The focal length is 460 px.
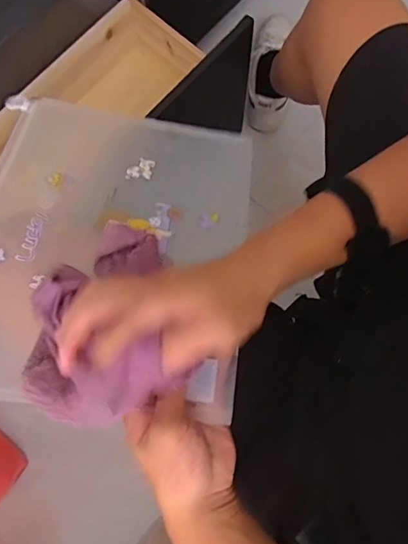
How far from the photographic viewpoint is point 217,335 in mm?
310

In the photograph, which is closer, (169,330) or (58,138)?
(169,330)

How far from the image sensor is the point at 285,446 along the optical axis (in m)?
0.390

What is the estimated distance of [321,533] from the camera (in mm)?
334

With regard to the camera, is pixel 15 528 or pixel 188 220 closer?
pixel 188 220

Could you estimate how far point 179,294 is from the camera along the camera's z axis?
0.318 m

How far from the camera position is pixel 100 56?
0.825 meters

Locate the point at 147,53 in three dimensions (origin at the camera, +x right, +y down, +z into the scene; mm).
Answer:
(-98, -396, 875)

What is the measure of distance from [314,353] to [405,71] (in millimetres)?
311

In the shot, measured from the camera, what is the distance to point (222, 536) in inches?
12.74

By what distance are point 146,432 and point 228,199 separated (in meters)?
0.239

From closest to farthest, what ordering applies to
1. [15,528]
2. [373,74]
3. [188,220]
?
[188,220] → [373,74] → [15,528]

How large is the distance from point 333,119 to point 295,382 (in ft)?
1.047

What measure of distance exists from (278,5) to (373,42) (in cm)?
73.9

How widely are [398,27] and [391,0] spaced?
0.101ft

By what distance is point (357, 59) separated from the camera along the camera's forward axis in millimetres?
493

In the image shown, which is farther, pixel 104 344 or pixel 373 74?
pixel 373 74

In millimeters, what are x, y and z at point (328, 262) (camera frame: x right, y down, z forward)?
(98, -7, 352)

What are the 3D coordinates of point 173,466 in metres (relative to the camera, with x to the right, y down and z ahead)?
(-0.021, 0.138, 0.324)

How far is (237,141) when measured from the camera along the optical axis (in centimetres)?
51.9

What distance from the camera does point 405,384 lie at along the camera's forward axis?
1.207ft

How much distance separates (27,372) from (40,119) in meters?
0.286

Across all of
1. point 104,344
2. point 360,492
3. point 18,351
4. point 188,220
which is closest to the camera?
point 104,344
